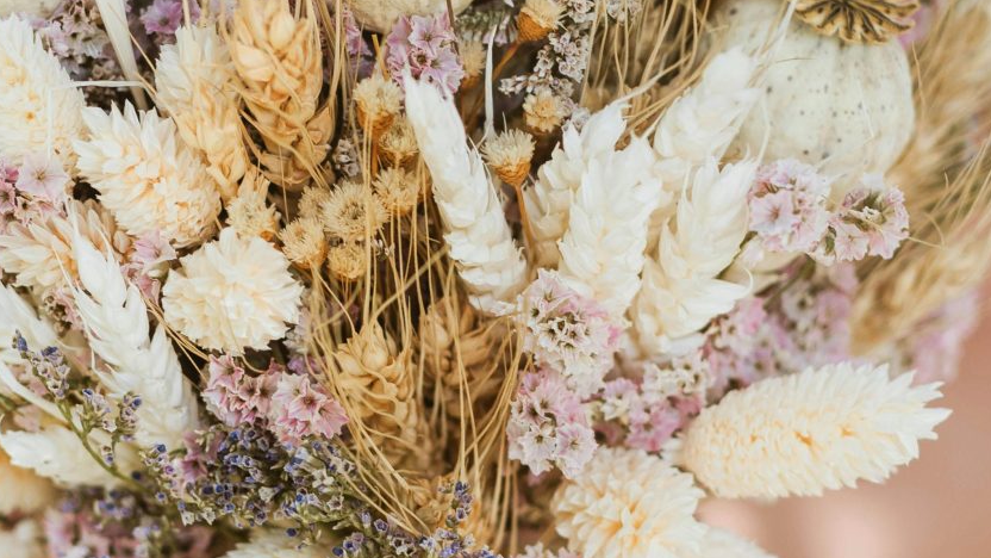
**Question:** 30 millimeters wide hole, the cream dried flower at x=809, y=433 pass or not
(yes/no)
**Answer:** Yes

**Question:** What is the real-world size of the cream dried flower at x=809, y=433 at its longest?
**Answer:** 40 millimeters

